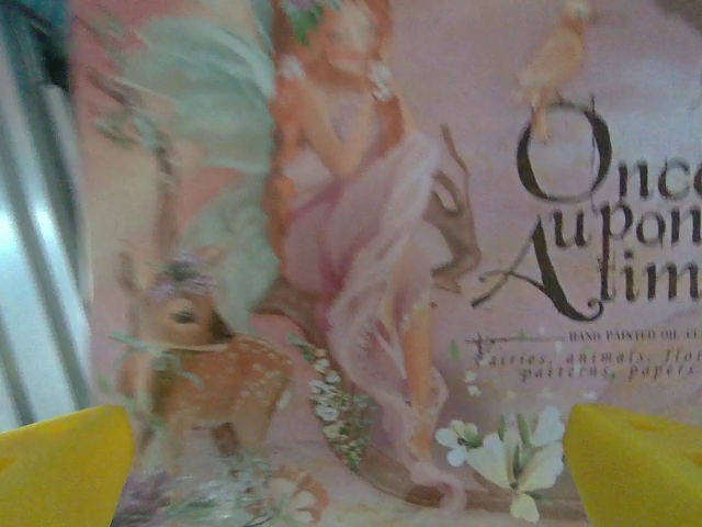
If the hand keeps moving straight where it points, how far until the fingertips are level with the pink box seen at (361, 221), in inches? approx. 2 in
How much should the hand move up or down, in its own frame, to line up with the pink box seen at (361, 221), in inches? up by 1 in
